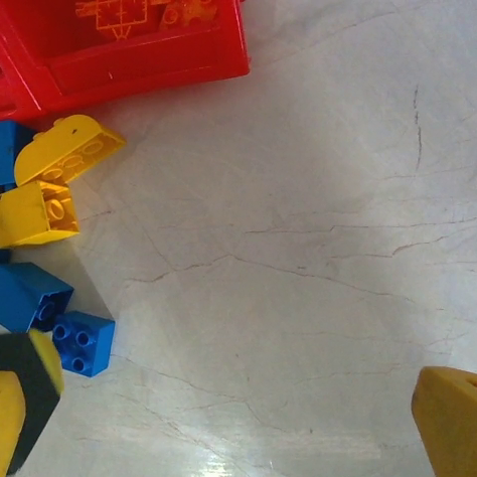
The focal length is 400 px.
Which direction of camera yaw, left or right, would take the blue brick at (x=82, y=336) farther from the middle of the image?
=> right
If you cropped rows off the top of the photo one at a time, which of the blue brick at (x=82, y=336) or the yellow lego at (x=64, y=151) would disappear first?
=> the yellow lego
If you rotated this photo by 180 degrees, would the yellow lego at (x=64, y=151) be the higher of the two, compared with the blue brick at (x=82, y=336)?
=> no
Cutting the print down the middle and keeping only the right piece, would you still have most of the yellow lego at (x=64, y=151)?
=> no
